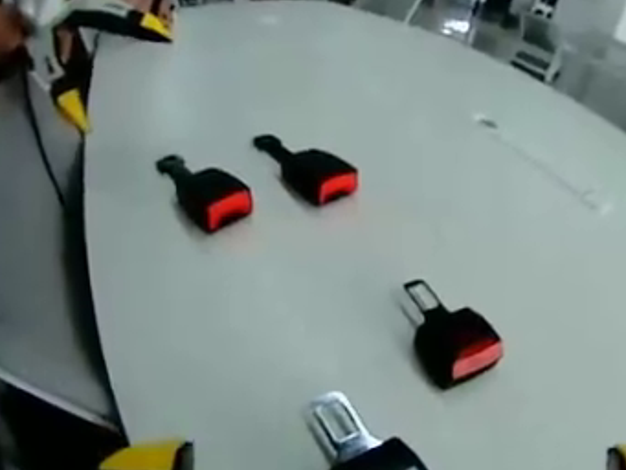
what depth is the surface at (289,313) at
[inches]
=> 10.7 inches
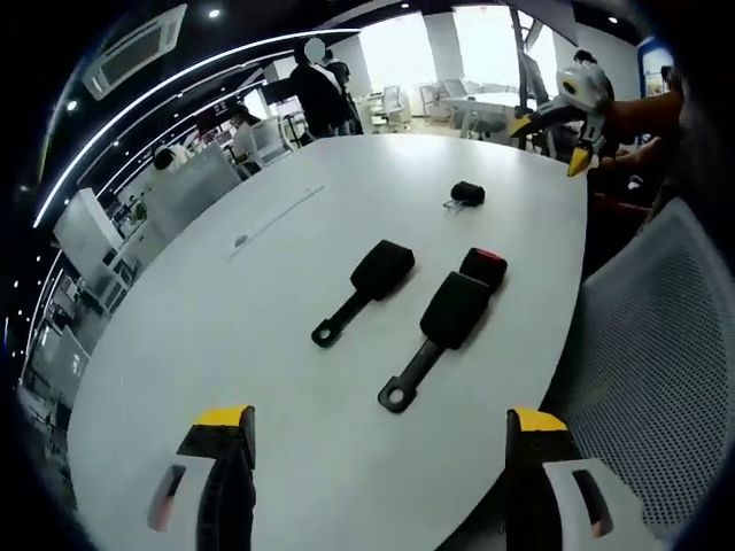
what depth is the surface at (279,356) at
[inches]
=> 10.4 inches
